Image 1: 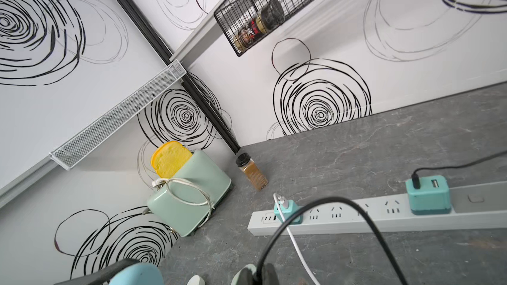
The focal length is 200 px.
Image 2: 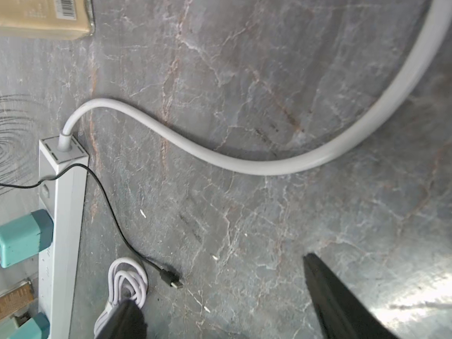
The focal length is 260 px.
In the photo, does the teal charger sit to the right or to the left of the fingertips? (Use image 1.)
right
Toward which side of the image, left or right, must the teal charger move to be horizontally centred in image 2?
right
